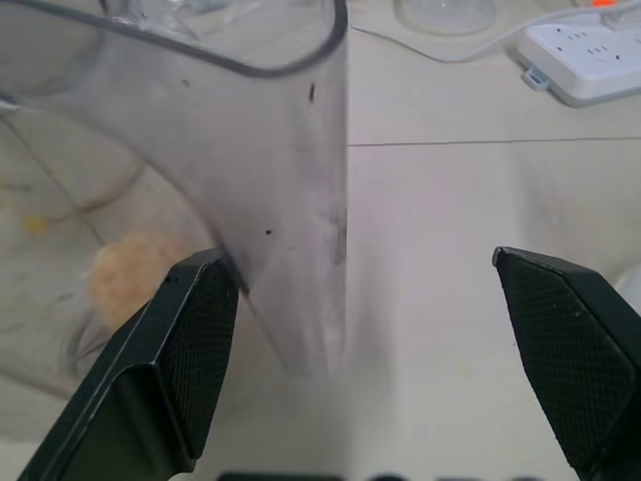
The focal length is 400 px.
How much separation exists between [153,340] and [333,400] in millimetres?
135

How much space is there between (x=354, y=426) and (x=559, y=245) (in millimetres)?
159

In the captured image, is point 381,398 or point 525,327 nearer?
point 525,327

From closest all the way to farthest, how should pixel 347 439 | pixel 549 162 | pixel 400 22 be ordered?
pixel 347 439
pixel 549 162
pixel 400 22

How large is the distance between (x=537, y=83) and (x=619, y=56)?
0.221 feet

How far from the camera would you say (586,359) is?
0.065m

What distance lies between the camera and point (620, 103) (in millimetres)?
307

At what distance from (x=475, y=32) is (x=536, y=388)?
0.391 metres

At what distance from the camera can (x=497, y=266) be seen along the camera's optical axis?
10.1 centimetres

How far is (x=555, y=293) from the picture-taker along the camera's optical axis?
75 mm

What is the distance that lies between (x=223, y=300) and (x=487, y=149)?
0.257 meters

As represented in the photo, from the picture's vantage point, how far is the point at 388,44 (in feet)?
1.214

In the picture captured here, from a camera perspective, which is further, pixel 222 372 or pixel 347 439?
pixel 347 439

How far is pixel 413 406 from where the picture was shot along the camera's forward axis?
17.6cm

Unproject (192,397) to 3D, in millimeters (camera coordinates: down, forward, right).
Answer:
(27, 67, -21)

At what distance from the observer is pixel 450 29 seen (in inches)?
15.02

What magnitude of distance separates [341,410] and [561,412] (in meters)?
0.118

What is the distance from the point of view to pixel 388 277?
21.4 centimetres

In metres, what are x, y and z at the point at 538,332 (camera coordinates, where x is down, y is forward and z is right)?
(0.019, 0.081, 0.045)

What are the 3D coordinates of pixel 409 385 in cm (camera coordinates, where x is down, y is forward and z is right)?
(6.7, 18.2, 4.2)

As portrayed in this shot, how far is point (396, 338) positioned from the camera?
7.70 inches

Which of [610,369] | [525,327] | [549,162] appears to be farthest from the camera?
[549,162]

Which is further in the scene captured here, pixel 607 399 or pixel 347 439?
pixel 347 439
